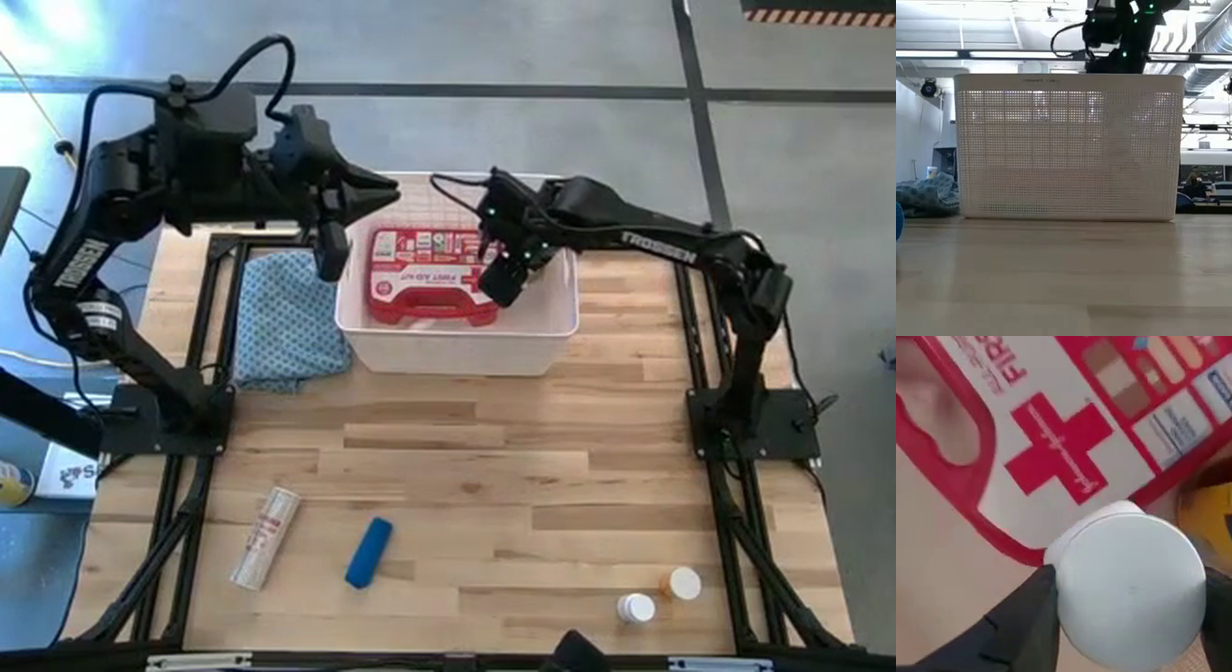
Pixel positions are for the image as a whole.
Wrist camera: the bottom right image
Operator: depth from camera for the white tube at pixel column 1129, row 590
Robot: Maybe 9.5 centimeters.
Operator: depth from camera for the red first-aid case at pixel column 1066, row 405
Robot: Maybe 18.4 centimeters.
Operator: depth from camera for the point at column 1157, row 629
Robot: Maybe 9.4 centimeters.
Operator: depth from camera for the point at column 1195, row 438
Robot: Maybe 18.4 centimeters.
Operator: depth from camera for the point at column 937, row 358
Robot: Maybe 18.7 centimeters.
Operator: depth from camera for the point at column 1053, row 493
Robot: Maybe 18.3 centimeters.
